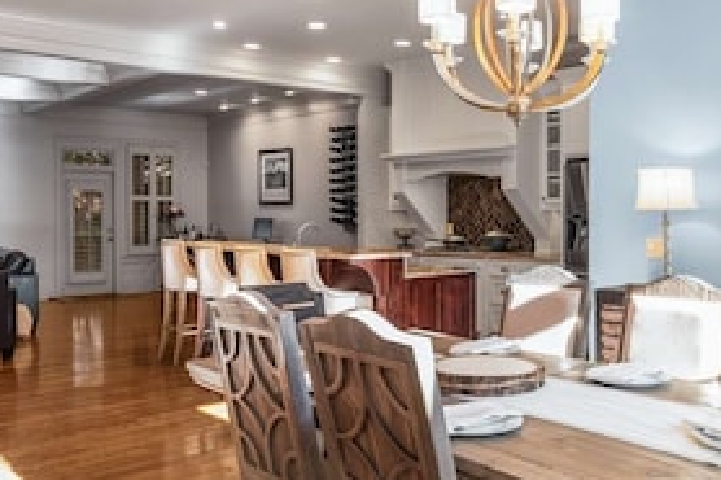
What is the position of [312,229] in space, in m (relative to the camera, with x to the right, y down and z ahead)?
(-0.55, -0.14, 10.09)

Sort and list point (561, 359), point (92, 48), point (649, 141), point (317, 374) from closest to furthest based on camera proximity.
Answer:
point (317, 374) < point (561, 359) < point (649, 141) < point (92, 48)

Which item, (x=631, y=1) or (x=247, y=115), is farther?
(x=247, y=115)

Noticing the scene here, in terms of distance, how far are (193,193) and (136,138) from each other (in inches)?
45.3

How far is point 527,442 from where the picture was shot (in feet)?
5.94

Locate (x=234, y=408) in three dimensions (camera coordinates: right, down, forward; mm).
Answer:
(-365, 510, 2488)

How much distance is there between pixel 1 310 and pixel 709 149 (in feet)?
18.5

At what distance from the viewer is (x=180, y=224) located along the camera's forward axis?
12240 mm

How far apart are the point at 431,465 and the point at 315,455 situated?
1.98ft

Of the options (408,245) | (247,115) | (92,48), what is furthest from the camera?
(247,115)

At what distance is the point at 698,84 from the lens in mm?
3811

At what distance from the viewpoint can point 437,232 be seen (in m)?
8.28

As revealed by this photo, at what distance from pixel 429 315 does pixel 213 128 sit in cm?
704

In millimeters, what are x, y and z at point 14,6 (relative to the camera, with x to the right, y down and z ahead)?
(-2427, -1682, 6007)

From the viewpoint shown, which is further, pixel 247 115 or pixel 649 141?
pixel 247 115

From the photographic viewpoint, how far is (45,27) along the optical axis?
20.9 ft

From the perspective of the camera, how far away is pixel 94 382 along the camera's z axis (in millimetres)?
6033

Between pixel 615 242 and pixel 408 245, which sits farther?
pixel 408 245

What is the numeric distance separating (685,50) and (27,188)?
31.5 feet

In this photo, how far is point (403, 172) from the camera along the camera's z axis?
8052 millimetres

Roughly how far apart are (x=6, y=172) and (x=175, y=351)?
5.64 meters

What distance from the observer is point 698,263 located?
3.85 m

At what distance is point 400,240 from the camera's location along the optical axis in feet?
27.5
